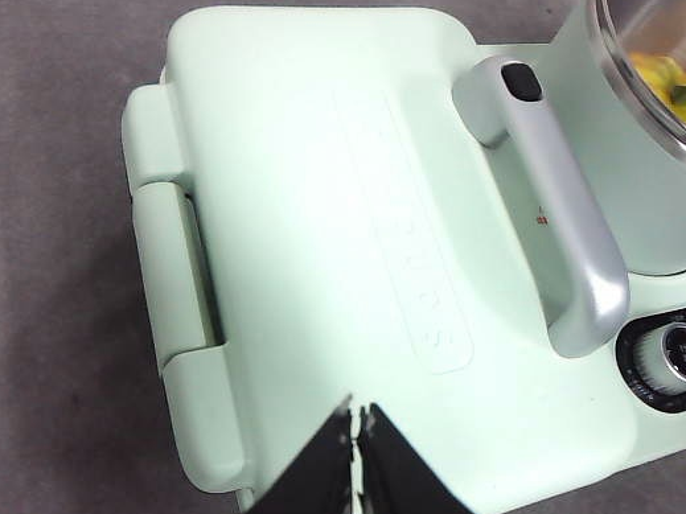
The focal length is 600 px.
Pixel (427, 309) is at a depth of 9.9 inches.
Pixel (268, 464) has a depth from the camera of 8.4 inches.
The scene depth at pixel (584, 299) is 9.4 inches.
Looking through the camera, pixel (555, 131) is about 10.4 inches away.
Pixel (452, 205) is at a depth of 11.0 inches.
Of pixel (66, 46) and pixel (267, 243), the one sitting further away is pixel (66, 46).
